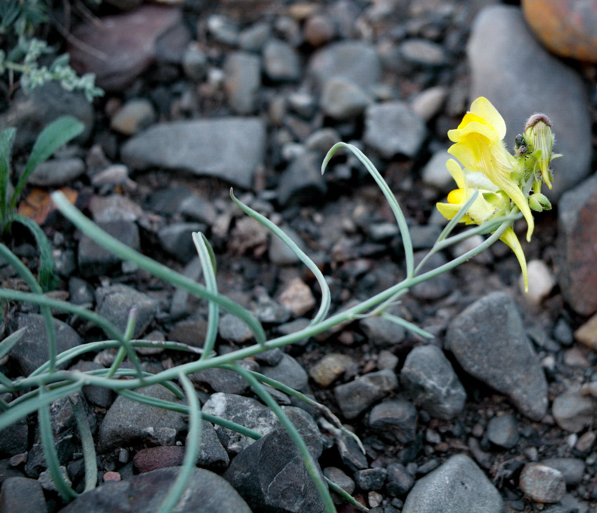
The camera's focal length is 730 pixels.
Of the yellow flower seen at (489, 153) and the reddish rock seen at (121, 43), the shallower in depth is the yellow flower.
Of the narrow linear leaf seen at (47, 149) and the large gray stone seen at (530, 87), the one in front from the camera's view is the narrow linear leaf.
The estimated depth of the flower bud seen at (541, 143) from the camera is 14.6 cm.
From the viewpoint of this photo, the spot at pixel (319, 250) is 21.6 cm away.
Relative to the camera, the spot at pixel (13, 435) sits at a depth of 15.0 cm.
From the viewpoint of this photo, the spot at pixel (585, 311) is 19.6 cm away.
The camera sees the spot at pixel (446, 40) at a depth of 25.8 cm.
